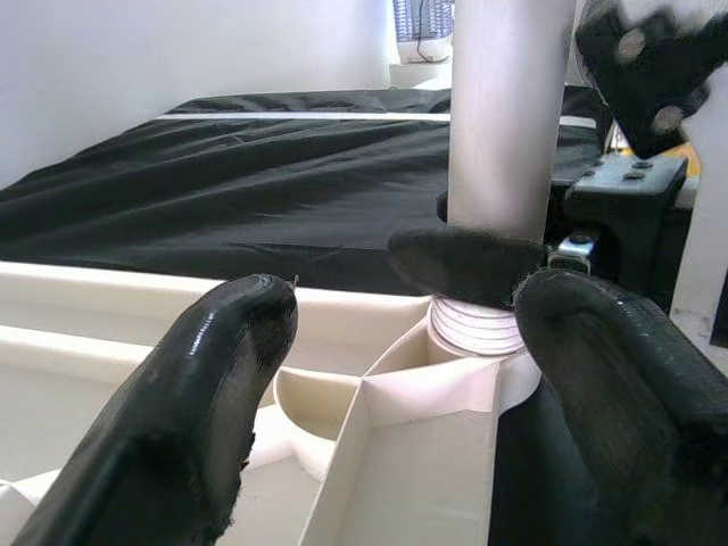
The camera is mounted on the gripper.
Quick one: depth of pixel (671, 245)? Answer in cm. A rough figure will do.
I'd say 11 centimetres.

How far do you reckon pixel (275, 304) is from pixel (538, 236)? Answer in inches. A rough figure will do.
Approximately 4 inches.

